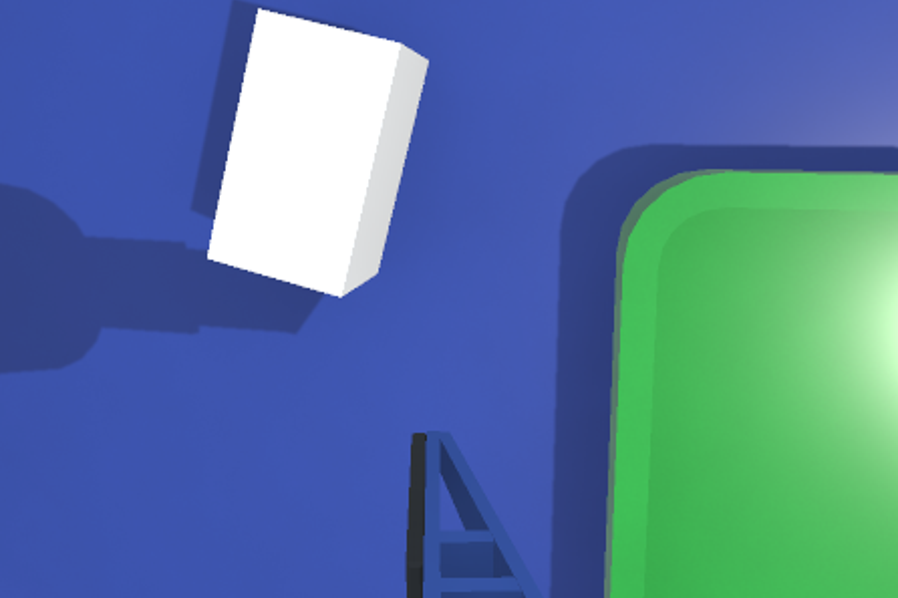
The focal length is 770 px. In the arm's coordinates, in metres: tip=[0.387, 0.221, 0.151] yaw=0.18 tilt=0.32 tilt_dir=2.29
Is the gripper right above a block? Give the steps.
Block: at (317, 154)
Where the gripper would land: (327, 337)
Gap right in the image ~ 0.009 m
Gap up in the image ~ 0.044 m
Image right, in the arm's axes = (cos(yaw), sin(yaw)) = (cos(0.18), sin(0.18)) = (0.984, 0.179)
Image up, in the arm's axes = (-sin(yaw), cos(yaw)) = (-0.179, 0.984)
Move = gap right * image right + gap up * image up = 0.009 * (0.984, 0.179) + 0.044 * (-0.179, 0.984) = (0.001, 0.045) m
Goal = tip + move = (0.387, 0.221) + (0.001, 0.045) = (0.388, 0.266) m
Length of the move = sqrt(0.001**2 + 0.045**2) = 0.045 m
Lined up (within 0.02 m)? 0.045 >= 0.02, so no
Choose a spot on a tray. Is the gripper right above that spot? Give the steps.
Tray: at (786, 399)
Where the gripper would land: (327, 337)
Gap right in the image ~ 0.103 m
Gap up in the image ~ -0.010 m
Image right, in the arm's axes = (cos(yaw), sin(yaw)) = (cos(0.18), sin(0.18)) = (0.984, 0.179)
Image up, in the arm's axes = (-sin(yaw), cos(yaw)) = (-0.179, 0.984)
Move = gap right * image right + gap up * image up = 0.103 * (0.984, 0.179) + (-0.010) * (-0.179, 0.984) = (0.103, 0.009) m
Goal = tip + move = (0.387, 0.221) + (0.103, 0.009) = (0.490, 0.230) m
Length of the move = sqrt(0.103**2 + 0.009**2) = 0.103 m
Lined up (within 0.02 m)? 0.103 >= 0.02, so no
